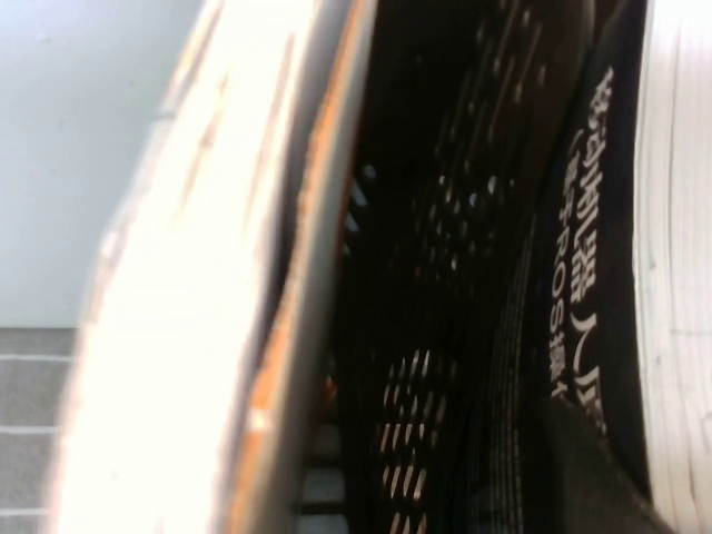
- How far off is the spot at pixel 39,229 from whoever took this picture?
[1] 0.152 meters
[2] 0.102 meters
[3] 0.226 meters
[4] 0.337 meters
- 4
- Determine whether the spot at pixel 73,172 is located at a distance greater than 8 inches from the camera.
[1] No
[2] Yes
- 2
